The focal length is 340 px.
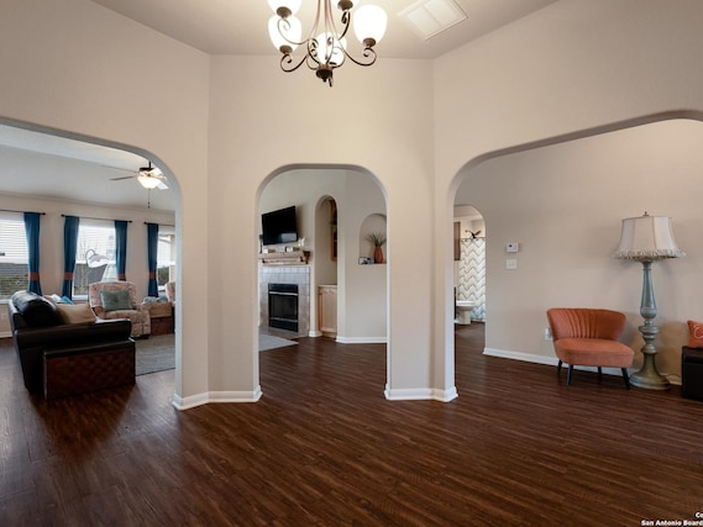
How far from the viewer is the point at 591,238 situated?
13.7 feet

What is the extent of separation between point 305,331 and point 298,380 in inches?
109

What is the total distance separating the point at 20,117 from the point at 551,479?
408 cm

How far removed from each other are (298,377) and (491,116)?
3340mm

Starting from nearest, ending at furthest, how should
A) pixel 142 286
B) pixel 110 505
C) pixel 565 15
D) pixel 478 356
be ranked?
1. pixel 110 505
2. pixel 565 15
3. pixel 478 356
4. pixel 142 286

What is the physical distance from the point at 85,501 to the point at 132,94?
9.39 ft

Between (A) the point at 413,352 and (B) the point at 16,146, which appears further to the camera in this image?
(B) the point at 16,146

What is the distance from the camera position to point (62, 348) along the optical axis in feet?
11.4

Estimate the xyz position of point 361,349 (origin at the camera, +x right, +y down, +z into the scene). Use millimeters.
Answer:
(156, 1355, 5257)

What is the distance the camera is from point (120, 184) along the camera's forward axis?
291 inches

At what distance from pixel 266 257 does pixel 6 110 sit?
5.33 metres

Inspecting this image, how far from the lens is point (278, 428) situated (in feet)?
8.69

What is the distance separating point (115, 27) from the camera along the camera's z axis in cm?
269

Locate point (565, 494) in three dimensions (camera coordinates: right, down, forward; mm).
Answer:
(1190, 1286, 1867)

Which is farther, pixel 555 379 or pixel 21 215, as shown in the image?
pixel 21 215

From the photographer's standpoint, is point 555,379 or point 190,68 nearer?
point 190,68

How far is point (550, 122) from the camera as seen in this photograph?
261 cm

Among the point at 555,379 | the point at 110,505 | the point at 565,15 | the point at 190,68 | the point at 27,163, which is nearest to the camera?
the point at 110,505

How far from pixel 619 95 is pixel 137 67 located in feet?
12.1

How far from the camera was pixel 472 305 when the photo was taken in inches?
304

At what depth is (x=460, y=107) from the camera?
3137 mm

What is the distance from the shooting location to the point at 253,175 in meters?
3.18

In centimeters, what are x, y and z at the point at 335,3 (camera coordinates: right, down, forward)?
(-12, -200, 258)
